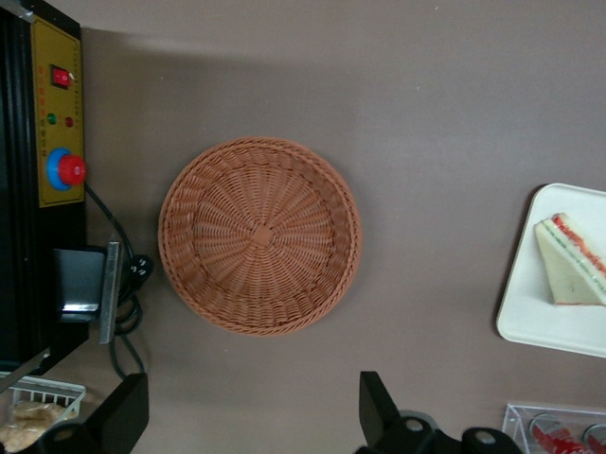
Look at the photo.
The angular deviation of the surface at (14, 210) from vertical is 38 deg.
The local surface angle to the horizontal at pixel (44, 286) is 89 deg.
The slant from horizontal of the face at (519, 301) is 0 deg.
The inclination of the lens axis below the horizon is 82 deg.
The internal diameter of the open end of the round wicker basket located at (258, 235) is 26.9cm.
